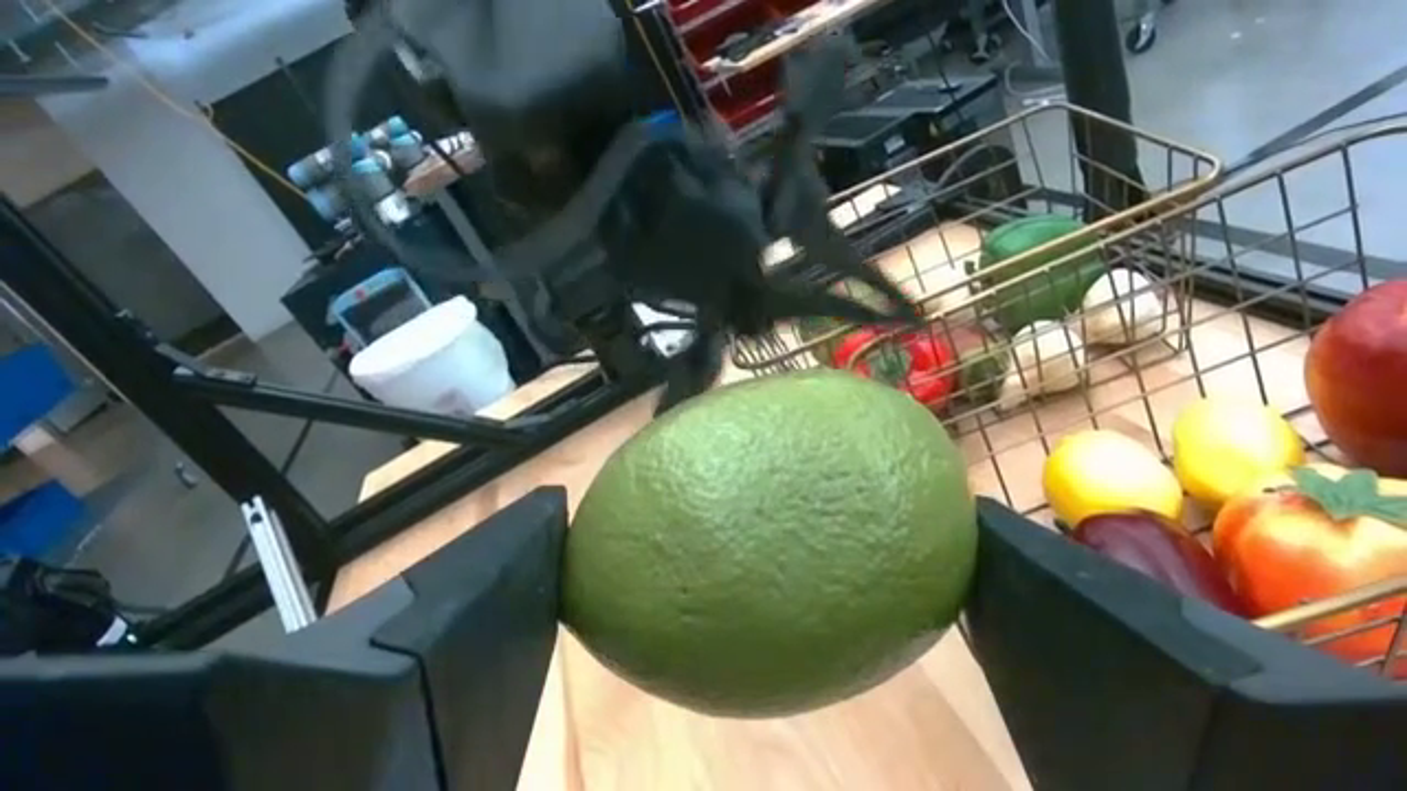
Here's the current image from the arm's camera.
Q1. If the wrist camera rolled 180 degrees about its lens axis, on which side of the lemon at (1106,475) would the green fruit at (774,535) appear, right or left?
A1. Right.

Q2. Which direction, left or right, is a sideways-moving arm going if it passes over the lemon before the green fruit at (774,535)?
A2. Left.

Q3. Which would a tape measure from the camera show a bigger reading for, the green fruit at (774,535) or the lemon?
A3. The lemon.

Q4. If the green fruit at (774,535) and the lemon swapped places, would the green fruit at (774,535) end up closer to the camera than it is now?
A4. No.

